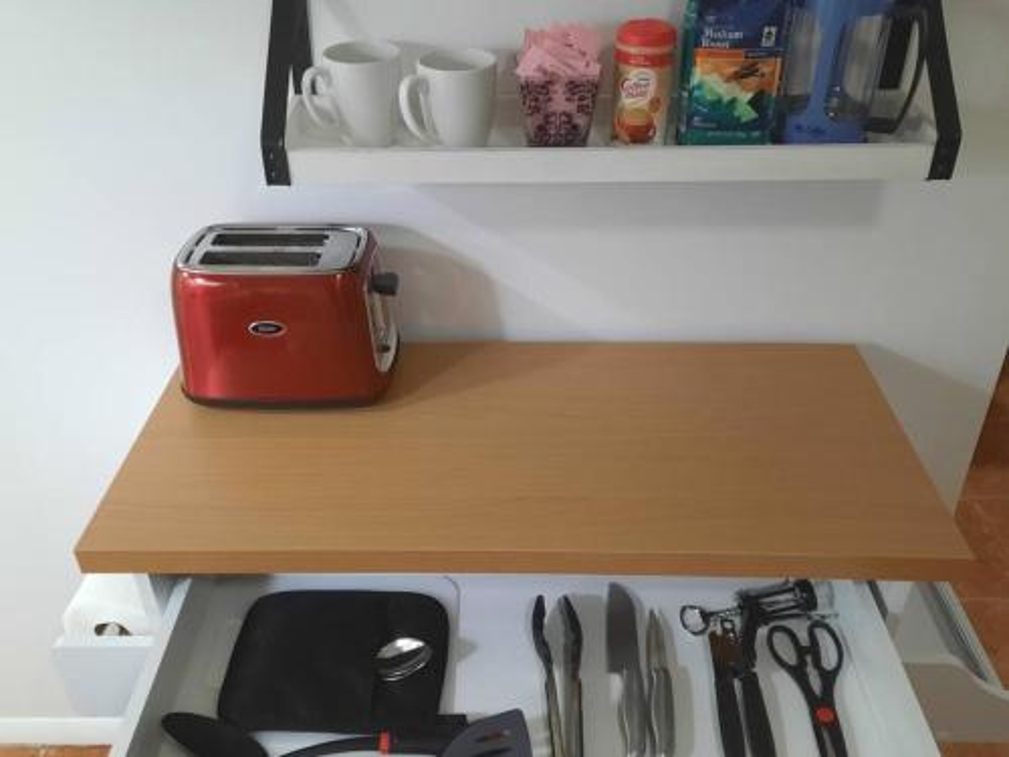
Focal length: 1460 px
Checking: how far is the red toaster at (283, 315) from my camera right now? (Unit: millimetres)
About 1723 millimetres.
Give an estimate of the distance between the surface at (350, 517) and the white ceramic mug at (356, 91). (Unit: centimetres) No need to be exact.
47 centimetres
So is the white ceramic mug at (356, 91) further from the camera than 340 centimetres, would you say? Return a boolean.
false
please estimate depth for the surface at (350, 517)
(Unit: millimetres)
Estimated at 1643 millimetres.
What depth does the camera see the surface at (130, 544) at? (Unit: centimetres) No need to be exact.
Maybe 162 centimetres.
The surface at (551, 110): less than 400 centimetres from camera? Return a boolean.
true
